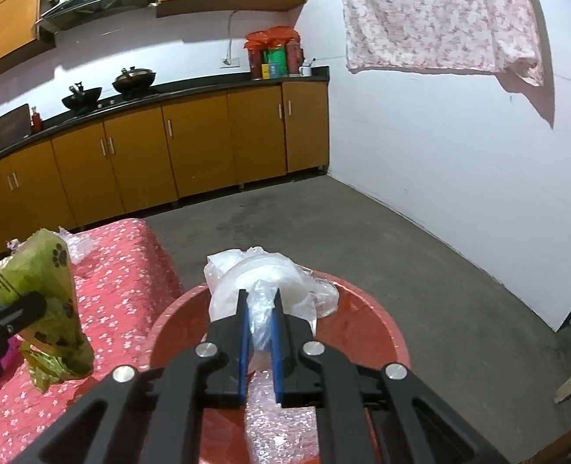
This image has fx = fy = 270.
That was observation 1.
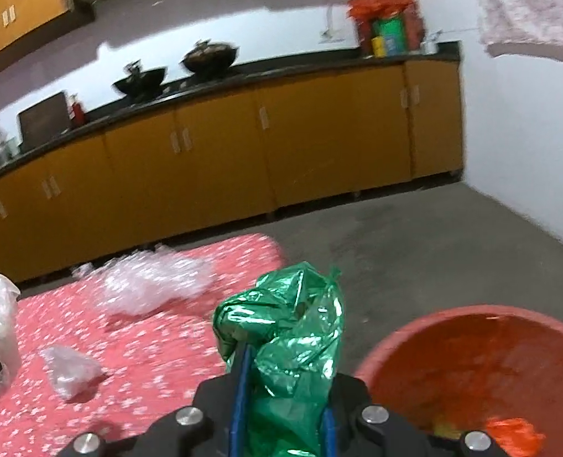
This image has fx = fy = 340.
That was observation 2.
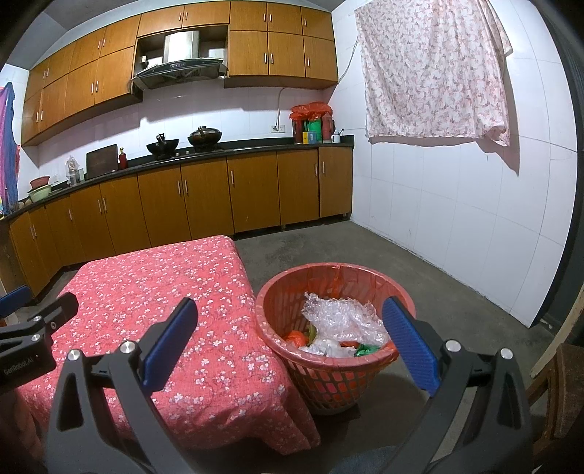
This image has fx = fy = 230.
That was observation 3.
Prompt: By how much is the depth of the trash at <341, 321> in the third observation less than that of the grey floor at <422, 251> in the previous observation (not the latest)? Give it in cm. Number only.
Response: 94.4

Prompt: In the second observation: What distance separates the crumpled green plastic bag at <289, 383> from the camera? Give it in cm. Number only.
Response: 9.3

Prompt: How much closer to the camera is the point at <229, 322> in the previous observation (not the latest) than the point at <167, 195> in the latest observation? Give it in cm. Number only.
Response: 146.3

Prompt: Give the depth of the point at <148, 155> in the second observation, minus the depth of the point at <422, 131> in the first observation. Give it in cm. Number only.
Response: 38.8

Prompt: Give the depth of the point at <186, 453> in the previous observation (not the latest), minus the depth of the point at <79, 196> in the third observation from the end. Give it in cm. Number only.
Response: -128.2

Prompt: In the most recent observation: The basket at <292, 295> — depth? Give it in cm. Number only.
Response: 47.1

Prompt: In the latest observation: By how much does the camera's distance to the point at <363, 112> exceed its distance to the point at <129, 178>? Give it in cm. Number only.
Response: 29.1

